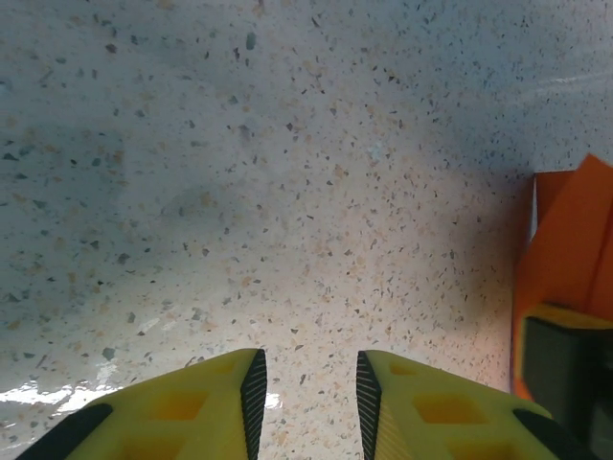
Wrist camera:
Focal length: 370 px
<question>In this picture, how far from the camera is the surface at (505, 130)? Answer in millimetres.</question>
<answer>199</answer>
<question>what is distance of the surface at (432, 379) to the camera
Answer in millimetres.</question>
<answer>73</answer>
<question>In three-dimensional space, how far apart are the surface at (170, 357) and the surface at (441, 80)? Answer in millimetres.</question>
<answer>158</answer>
<question>farther from camera: the surface at (336, 313) than the surface at (251, 265)? Write 1 for yes and 0 for no.</question>
<answer>1</answer>
<question>From where the camera stands, is the surface at (441, 80) or the surface at (170, 357) closer?</question>
<answer>surface at (170, 357)</answer>
